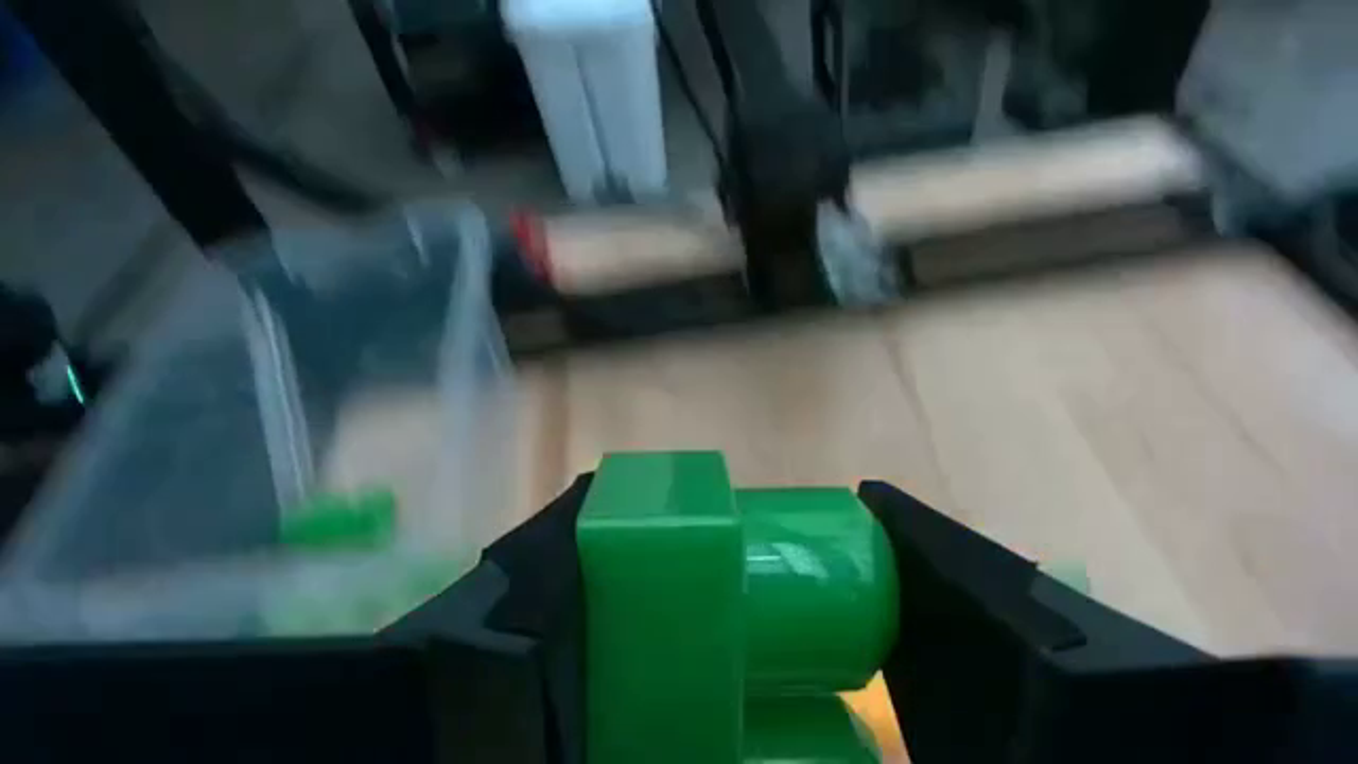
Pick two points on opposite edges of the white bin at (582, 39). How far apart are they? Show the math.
Physical size ~ 36.7 cm
Opposite edges: (538, 101), (658, 92)
Apparent size = sqrt((658 - 538)**2 + (101 - 92)**2) = 120 px
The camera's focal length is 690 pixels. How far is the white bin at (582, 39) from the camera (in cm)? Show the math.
Depth = focal length * physical size / apparent size = 690 * 36.7 / 120 = 211.0 cm
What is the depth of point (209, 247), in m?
0.437
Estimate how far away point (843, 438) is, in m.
0.454
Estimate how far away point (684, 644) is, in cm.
7.3
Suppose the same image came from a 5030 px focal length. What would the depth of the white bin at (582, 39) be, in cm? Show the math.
Depth = focal length * physical size / apparent size = 5030 * 36.7 / 120 = 1538.3 cm
